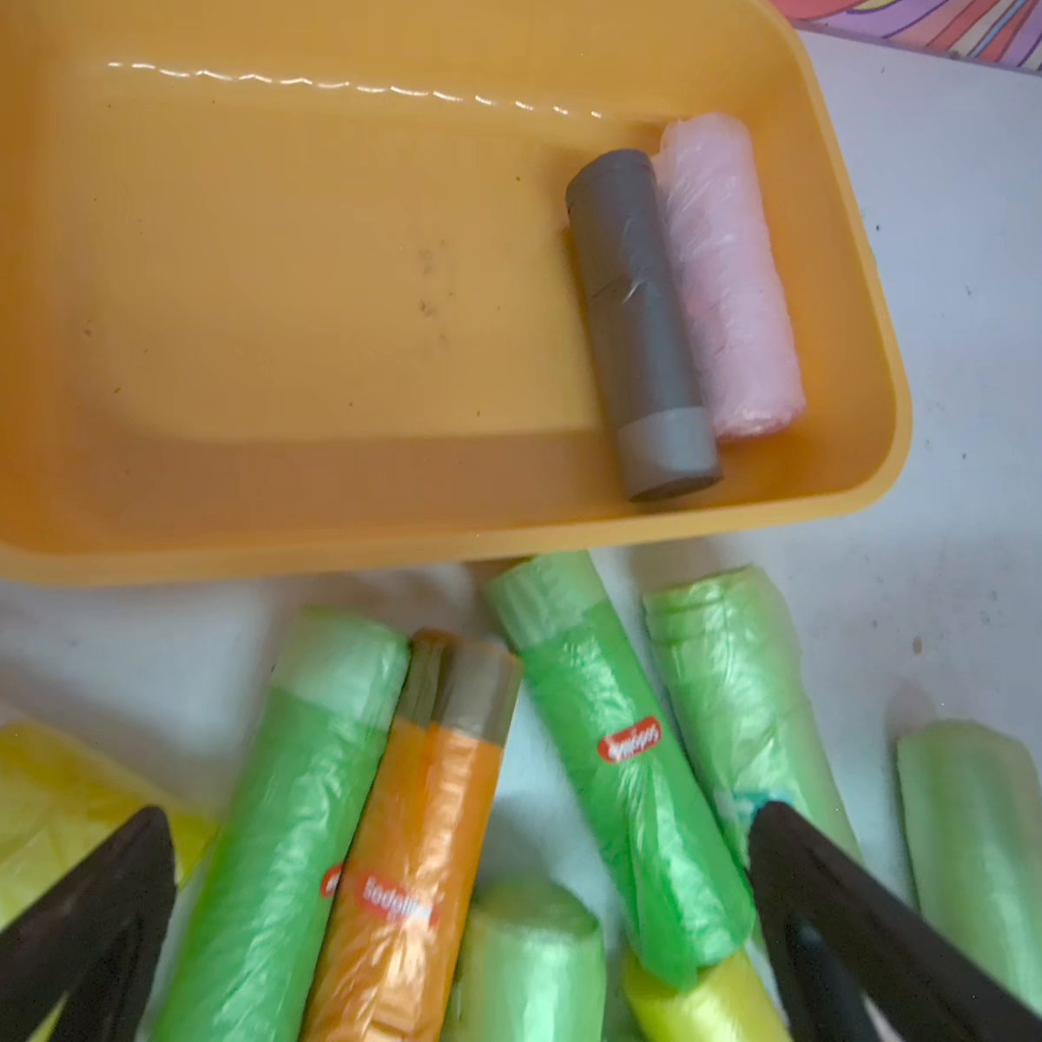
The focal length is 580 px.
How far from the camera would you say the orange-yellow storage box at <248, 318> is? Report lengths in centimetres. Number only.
25.1
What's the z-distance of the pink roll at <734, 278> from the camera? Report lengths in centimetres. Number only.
26.8
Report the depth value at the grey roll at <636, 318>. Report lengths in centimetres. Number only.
25.6
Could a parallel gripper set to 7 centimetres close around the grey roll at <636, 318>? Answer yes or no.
yes
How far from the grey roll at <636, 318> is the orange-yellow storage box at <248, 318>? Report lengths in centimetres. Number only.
16.9
